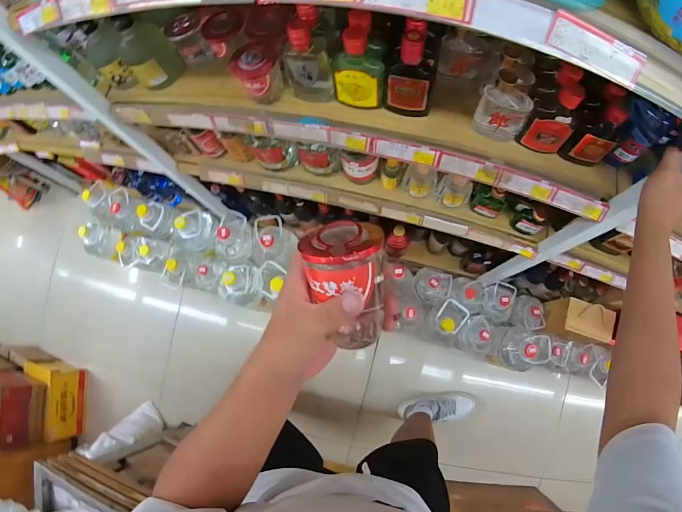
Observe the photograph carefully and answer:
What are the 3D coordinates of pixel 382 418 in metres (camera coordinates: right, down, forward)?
(0.179, 0.673, 1.553)

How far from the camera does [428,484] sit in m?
0.70

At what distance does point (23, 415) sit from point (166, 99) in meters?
1.42

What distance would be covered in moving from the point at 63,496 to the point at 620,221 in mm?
1292

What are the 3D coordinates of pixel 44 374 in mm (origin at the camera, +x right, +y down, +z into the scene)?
(-1236, 464, 1264)

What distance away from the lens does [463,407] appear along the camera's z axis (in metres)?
1.32

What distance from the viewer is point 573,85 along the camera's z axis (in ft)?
1.30

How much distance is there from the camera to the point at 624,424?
12.33 inches

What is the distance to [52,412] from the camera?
1.27 meters

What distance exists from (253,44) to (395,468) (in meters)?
0.85

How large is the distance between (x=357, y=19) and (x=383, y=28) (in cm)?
4.8

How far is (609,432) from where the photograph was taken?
1.084 feet

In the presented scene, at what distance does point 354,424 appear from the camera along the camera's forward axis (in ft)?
4.54

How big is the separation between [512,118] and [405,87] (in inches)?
5.80

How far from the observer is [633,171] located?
0.52 meters

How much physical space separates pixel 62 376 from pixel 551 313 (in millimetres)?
1947

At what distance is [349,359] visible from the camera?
138.7 centimetres

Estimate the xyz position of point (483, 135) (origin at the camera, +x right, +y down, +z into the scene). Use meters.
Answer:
(0.210, -0.179, 0.541)
